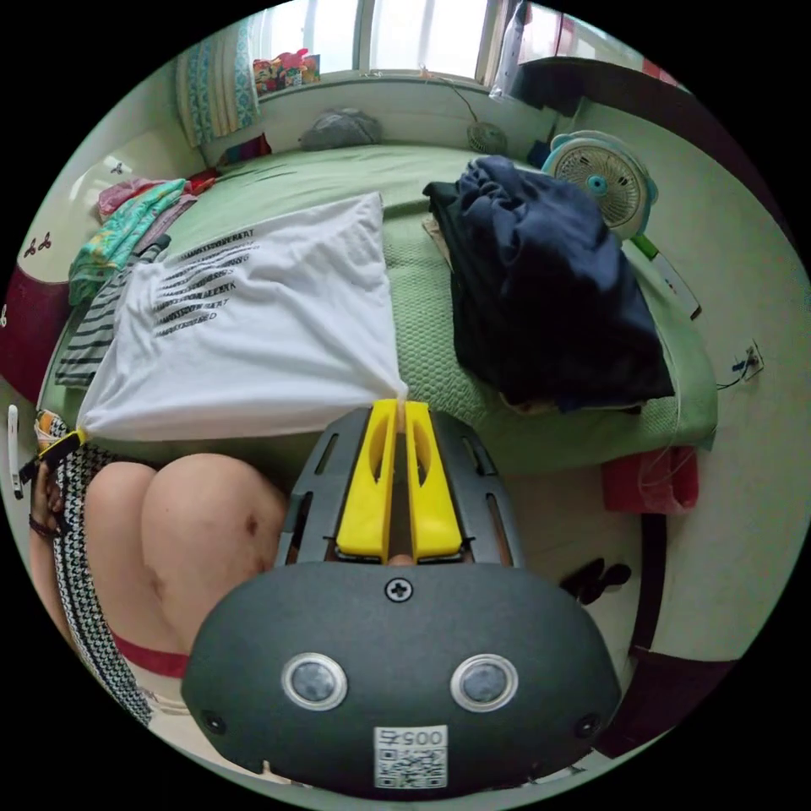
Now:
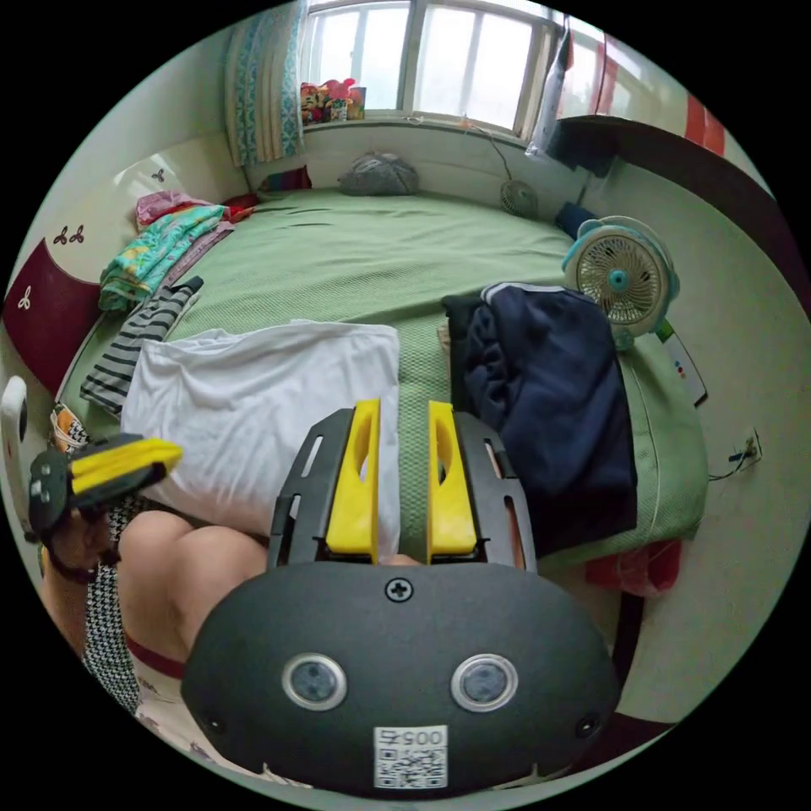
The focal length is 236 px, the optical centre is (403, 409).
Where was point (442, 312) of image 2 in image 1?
[425, 210]
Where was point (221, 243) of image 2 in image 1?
[185, 213]
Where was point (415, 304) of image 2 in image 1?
[395, 205]
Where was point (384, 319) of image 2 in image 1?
hidden
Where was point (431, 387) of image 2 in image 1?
[424, 267]
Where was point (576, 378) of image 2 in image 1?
[578, 230]
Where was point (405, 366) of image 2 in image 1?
[393, 253]
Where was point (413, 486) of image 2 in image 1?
[423, 355]
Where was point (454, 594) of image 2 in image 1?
on the gripper
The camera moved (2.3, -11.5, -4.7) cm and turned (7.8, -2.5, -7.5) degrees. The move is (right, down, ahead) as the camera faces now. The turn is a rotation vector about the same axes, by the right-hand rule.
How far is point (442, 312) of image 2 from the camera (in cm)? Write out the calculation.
In image 1: (425, 210)
Lens distortion: too large to triangulate
Depth by eye ≈ 43.7 cm
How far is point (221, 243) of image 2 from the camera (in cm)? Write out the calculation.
In image 1: (185, 213)
Lens distortion: too large to triangulate
Depth by eye ≈ 66.3 cm
